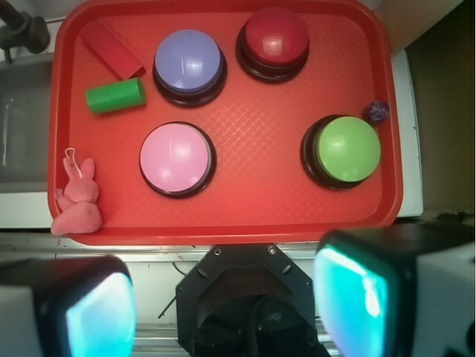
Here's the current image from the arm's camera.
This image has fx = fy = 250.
how wide would u say the short green cylinder is
[metres]

0.029

What is the distance between the camera and the short green cylinder in metres?

0.258

Quick question, how long is the short green cylinder in metres?

0.063

What is the direct line distance between the red tray seen at (245, 216) and the short green cylinder seen at (115, 97) in metres?

0.193

depth of the green button
[metres]

0.249

How far off is the red tray from whoever took this picture in metres?

0.280

